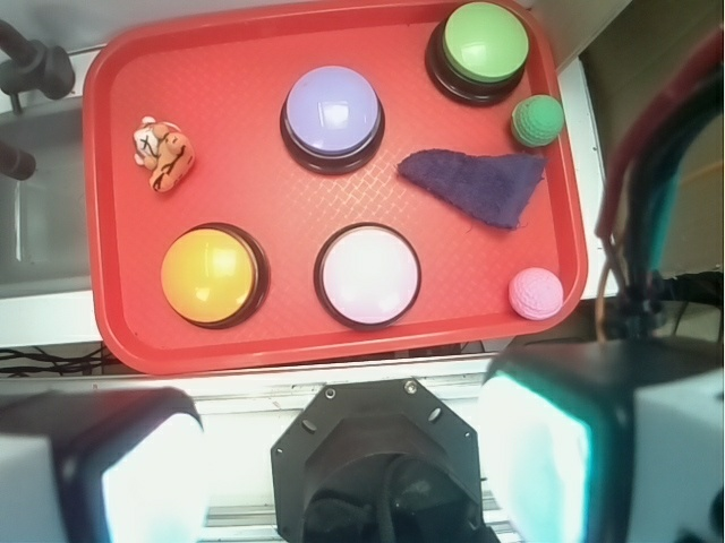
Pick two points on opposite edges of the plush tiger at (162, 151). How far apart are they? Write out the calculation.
Physical span ~ 5.8 cm
Edge pixels: (142, 119), (179, 178)
Span in the image = sqrt((179 - 142)**2 + (178 - 119)**2) = 70 px
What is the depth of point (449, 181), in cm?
30.5
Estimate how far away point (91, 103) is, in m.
0.301
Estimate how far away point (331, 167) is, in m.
0.302
